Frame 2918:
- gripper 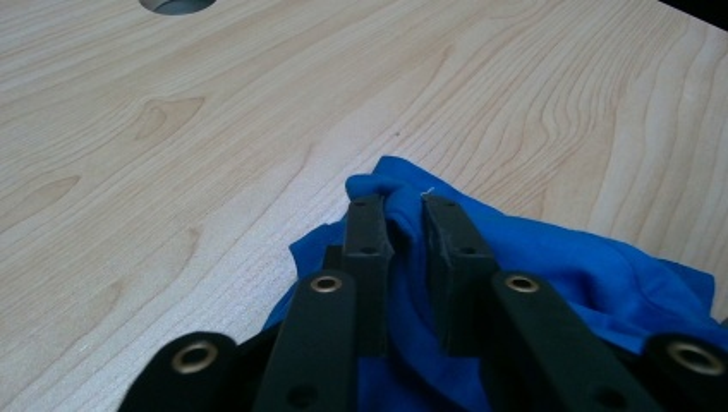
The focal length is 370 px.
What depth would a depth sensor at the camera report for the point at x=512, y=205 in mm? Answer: ~171 mm
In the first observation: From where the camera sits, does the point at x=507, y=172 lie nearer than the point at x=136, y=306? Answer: No
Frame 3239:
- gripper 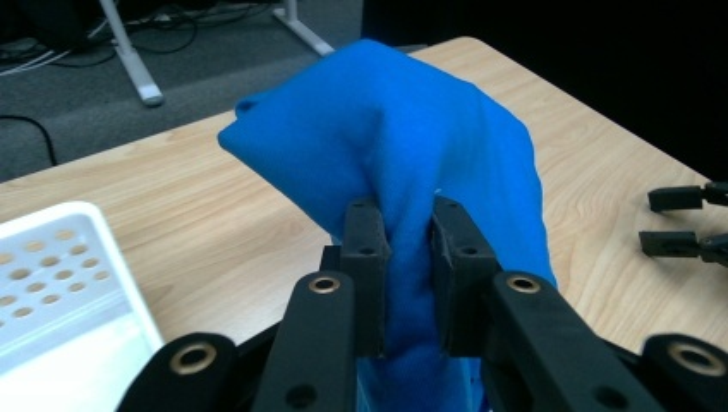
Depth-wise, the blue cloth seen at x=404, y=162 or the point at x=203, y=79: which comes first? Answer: The blue cloth seen at x=404, y=162
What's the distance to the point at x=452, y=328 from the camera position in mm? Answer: ~79 mm
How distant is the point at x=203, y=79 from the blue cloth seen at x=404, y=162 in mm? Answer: ~1598 mm
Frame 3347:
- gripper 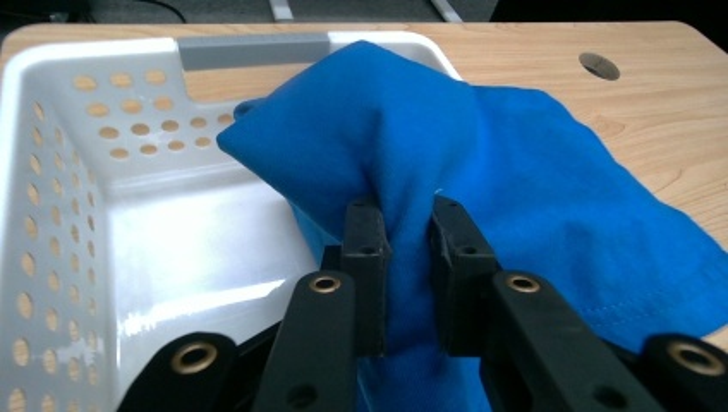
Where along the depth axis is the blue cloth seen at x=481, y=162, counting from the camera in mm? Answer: ~136 mm
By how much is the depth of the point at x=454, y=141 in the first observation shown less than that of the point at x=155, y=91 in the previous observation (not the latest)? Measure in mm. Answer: 1154 mm
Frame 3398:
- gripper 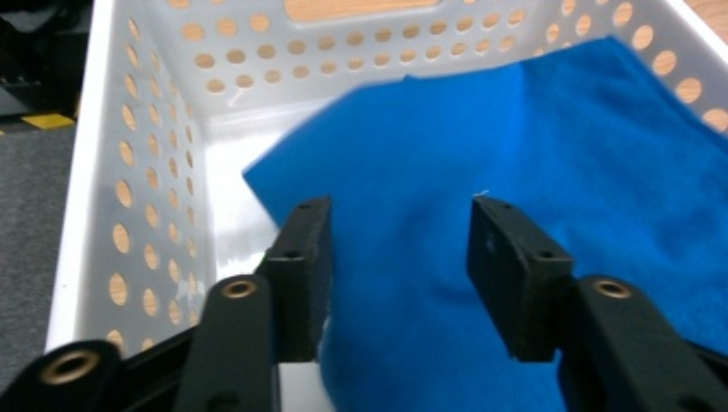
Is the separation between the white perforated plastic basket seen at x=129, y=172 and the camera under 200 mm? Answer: Yes
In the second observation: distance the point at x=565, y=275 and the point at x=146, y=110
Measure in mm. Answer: ~1441 mm
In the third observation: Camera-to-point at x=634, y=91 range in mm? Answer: ~408 mm
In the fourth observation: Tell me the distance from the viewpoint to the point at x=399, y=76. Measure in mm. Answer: ~216 mm
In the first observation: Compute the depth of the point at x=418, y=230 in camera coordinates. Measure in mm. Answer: ~100 mm
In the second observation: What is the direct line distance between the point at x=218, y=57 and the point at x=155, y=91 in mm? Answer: ~356 mm
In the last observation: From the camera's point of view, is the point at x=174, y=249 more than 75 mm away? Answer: Yes
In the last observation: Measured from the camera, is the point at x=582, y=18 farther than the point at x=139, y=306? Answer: Yes
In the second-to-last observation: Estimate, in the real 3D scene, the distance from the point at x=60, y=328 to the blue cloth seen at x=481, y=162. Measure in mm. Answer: ~167 mm
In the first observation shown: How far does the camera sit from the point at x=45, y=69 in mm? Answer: ~193 mm
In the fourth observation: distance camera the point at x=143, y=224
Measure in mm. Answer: ~119 mm
